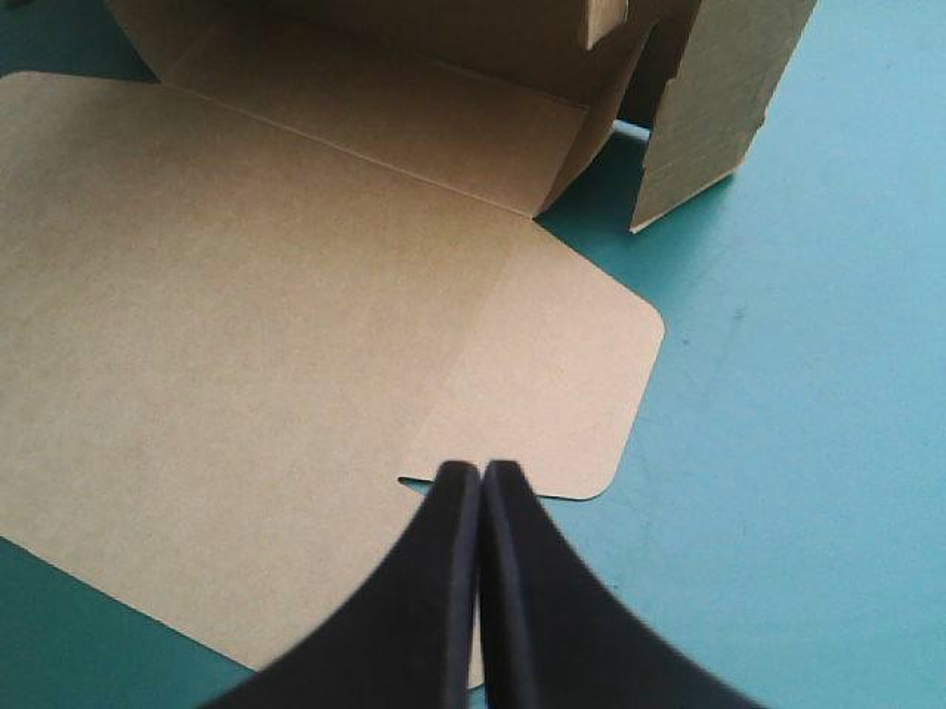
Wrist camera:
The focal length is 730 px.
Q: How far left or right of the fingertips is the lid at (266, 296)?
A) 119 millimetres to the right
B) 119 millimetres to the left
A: B
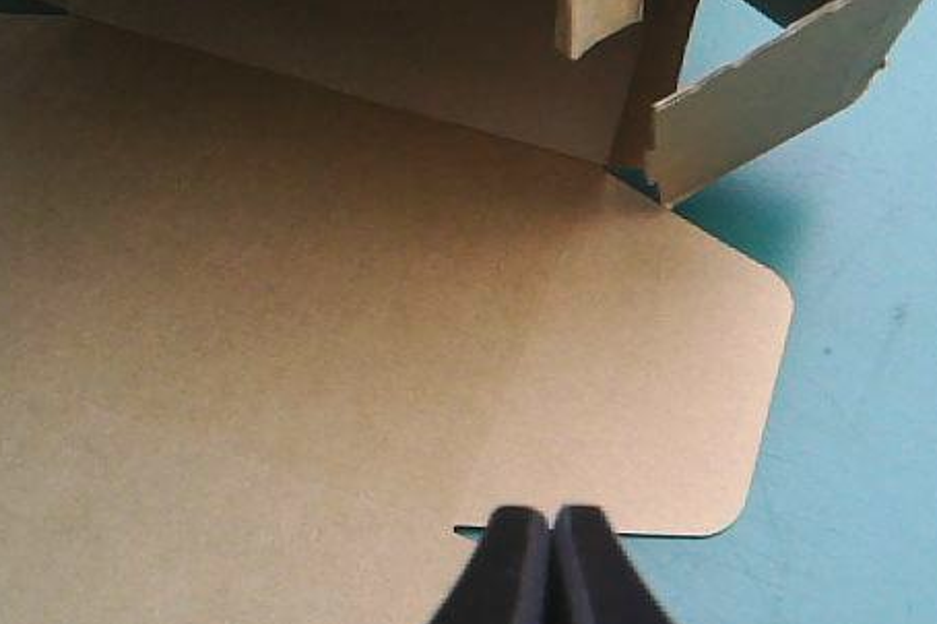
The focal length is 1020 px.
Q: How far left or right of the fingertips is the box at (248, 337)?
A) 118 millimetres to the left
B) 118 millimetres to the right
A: A
